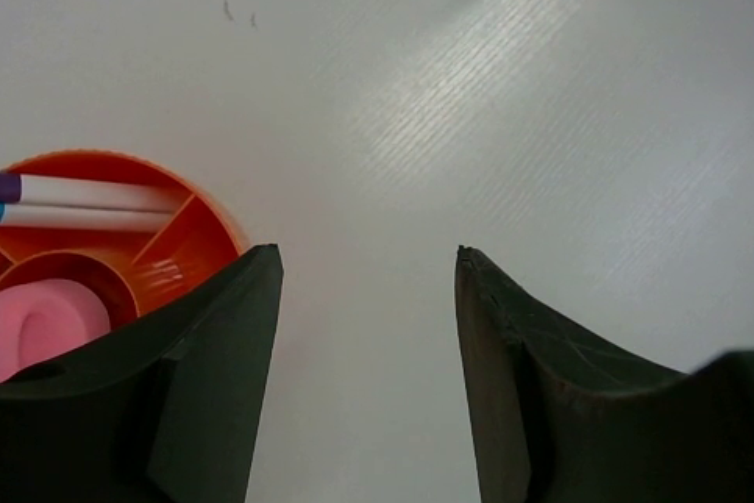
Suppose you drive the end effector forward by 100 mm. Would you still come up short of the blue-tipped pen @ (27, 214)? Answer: no
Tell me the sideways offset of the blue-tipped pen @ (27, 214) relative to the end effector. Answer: left by 154 mm
